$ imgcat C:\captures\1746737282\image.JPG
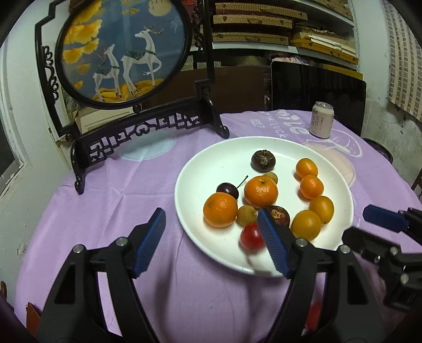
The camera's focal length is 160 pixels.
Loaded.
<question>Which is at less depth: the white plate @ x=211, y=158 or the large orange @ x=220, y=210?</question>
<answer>The large orange.</answer>
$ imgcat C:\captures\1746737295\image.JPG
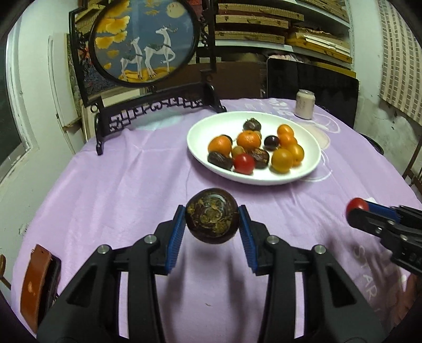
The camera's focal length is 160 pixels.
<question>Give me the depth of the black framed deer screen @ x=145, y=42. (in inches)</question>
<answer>12.0 in.</answer>
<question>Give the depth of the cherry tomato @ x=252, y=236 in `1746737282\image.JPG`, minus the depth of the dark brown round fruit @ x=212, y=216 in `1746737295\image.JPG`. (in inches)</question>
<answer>1.7 in.</answer>
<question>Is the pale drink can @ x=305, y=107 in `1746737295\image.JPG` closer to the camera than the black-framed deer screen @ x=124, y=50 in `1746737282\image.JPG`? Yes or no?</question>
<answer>No.</answer>
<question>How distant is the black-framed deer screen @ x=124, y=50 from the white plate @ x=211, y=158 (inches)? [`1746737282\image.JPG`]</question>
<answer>11.4 in.</answer>
